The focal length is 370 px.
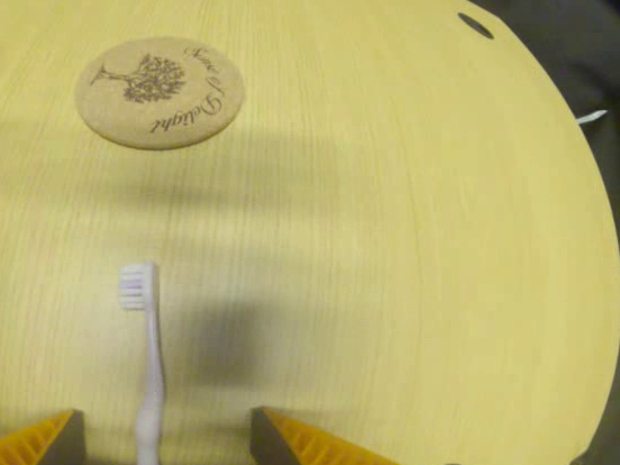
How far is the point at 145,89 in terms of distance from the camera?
201 mm

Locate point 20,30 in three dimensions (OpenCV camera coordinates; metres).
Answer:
(-0.209, -0.216, 0.203)

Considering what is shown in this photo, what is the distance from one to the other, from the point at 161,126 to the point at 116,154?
32 millimetres

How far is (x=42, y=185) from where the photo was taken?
0.162 meters

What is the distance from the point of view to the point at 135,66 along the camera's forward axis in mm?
207

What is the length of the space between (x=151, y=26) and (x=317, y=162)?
0.178 m

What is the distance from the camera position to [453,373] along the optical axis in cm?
18.6

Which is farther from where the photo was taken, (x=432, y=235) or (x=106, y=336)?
(x=432, y=235)

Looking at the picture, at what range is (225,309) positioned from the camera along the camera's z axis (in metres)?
0.166

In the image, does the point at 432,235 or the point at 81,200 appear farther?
the point at 432,235

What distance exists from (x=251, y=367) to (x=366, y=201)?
0.115 meters

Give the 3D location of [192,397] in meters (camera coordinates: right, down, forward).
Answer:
(-0.049, 0.085, 0.148)

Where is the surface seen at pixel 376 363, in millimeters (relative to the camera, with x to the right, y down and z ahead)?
(38, 71, 177)

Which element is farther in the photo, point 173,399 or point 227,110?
point 227,110

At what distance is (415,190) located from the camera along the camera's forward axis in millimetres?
218

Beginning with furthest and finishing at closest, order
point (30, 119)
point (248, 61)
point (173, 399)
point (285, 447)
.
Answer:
point (248, 61)
point (30, 119)
point (173, 399)
point (285, 447)

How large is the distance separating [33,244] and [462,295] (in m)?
0.236

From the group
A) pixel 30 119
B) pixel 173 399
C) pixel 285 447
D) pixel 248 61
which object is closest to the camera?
pixel 285 447

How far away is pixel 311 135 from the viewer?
21.5 cm

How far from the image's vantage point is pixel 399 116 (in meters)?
0.242

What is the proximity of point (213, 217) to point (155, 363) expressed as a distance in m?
0.085

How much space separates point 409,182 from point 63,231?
196mm

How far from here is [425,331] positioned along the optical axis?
0.189 metres
